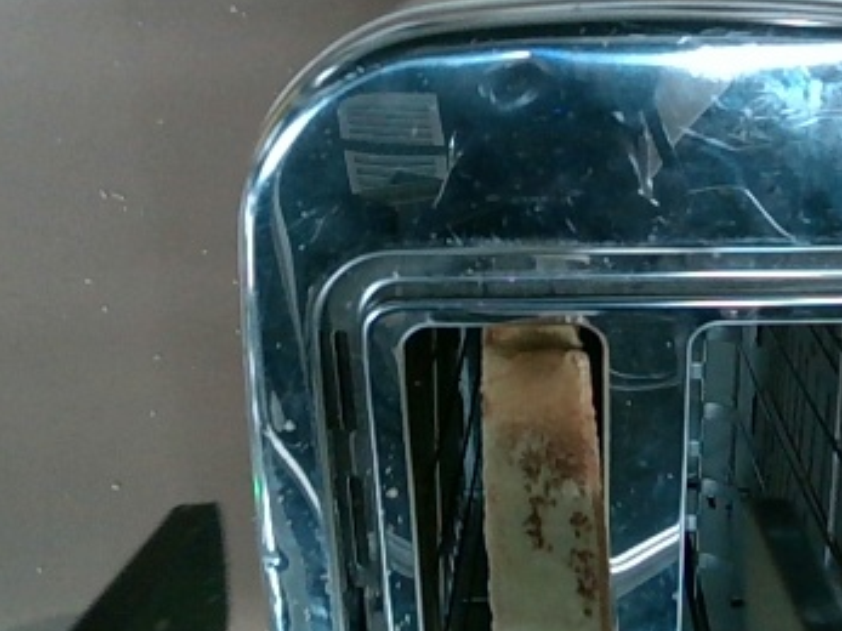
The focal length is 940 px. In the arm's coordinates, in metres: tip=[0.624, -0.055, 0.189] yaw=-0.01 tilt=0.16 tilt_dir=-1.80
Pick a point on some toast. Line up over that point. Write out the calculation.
Toast: at (547, 530)
Spot straight below the gripper: (485, 522)
Offset right in the picture ≈ 0.011 m
Offset up in the picture ≈ 0.003 m
Picture right, in the arm's axes = (cos(yaw), sin(yaw)) = (cos(-0.01), sin(-0.01)) = (1.000, -0.010)
Picture up, in the arm's axes = (-sin(yaw), cos(yaw)) = (0.010, 1.000)
Move = offset right × picture right + offset up × picture up = 0.011 × (1.000, -0.010) + 0.003 × (0.010, 1.000) = (0.011, 0.003) m
Target = tip + move = (0.624, -0.055) + (0.011, 0.003) = (0.635, -0.052) m
Distance to move = √(0.011² + 0.003²) = 0.011 m
Already lined up (within 0.02 m)? 0.011 < 0.02, so yes
